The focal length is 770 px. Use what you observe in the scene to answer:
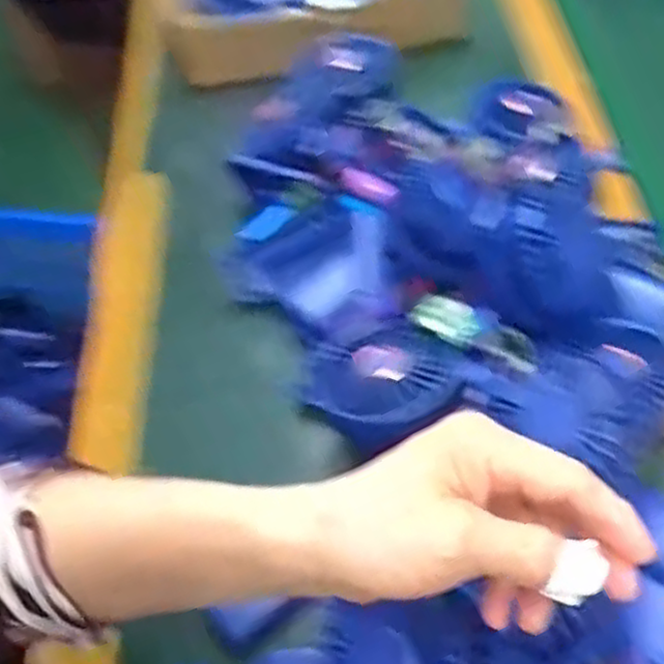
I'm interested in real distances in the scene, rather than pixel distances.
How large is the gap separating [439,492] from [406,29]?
26.69 inches

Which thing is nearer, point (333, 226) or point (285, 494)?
point (285, 494)

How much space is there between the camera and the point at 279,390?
1.800ft

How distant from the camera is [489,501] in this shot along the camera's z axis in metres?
0.26

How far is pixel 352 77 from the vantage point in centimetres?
72.6

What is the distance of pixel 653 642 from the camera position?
35.9 cm

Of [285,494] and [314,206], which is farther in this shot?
[314,206]

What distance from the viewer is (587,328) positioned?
0.49 meters

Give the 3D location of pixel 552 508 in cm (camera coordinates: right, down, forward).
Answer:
(7.8, 6.2, 25.8)

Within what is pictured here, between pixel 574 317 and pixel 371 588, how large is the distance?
11.34 inches

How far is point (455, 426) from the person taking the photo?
0.26 metres

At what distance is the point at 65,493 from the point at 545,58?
41.89 inches

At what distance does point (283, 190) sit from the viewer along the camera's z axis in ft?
2.17

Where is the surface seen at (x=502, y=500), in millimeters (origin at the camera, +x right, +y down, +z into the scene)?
(60, 59, 259)

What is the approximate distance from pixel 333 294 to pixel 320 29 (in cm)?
36.9

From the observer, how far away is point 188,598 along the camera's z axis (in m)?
0.32

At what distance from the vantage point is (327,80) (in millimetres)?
722

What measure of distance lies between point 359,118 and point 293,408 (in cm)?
24.9

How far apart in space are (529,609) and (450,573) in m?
0.05

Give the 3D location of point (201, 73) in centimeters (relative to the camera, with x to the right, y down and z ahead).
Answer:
(-13.1, -27.0, 90.6)
